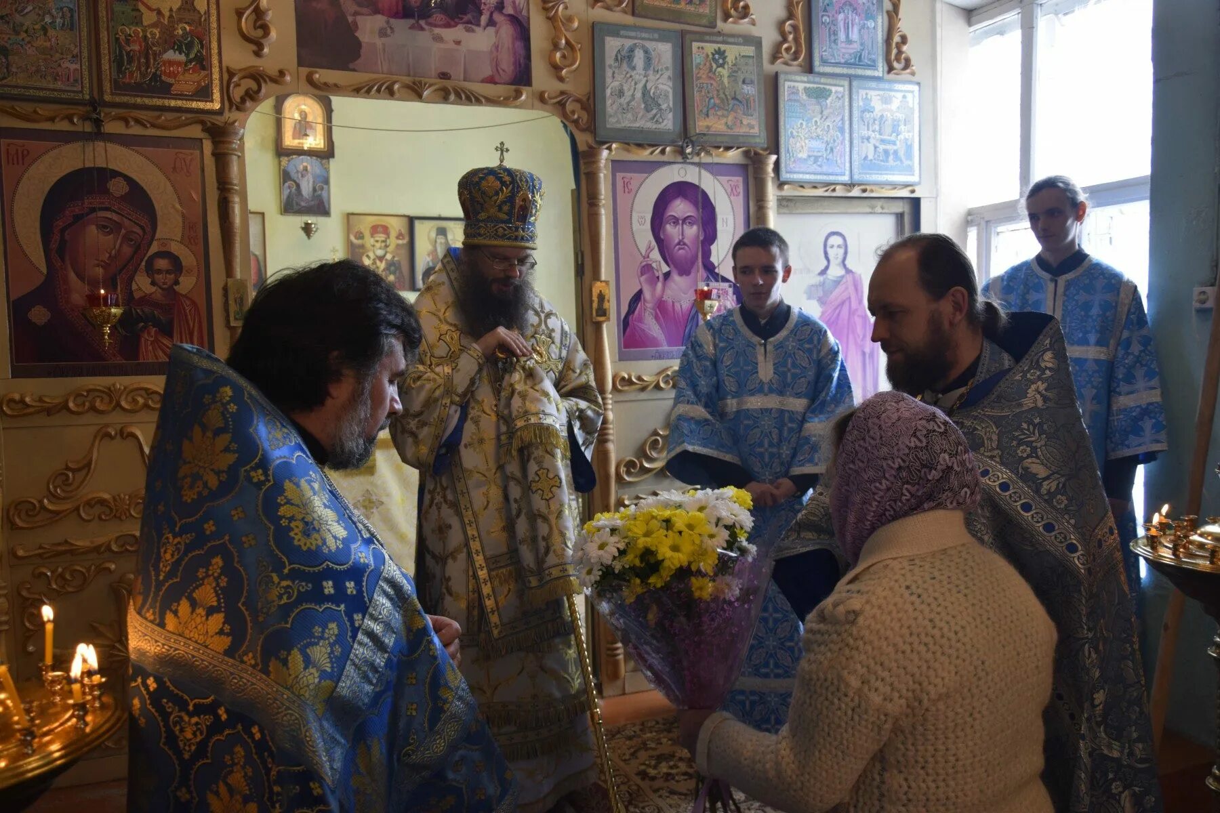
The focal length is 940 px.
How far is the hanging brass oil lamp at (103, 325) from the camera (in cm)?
362.5
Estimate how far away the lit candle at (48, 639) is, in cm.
180.7
